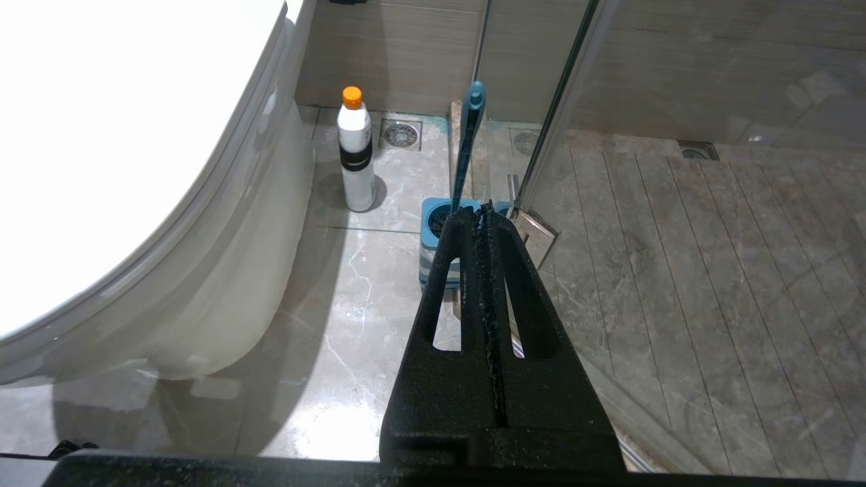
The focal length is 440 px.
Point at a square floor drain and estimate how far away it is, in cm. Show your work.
Pixel: (401, 130)
Opposite edges: (380, 133), (420, 136)
Apparent span = √((420 − 380)² + (136 − 133)²) = 40 px
True span ≈ 9.3 cm
Distance = focal length × true span ÷ apparent span = 440 × 9.3 ÷ 40 = 102.3 cm
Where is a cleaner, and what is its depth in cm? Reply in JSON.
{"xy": [353, 119], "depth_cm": 71.7}
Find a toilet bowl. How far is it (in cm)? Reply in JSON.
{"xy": [157, 153], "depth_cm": 38.4}
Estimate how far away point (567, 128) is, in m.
0.393
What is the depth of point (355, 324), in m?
0.764
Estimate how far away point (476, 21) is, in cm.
86.9
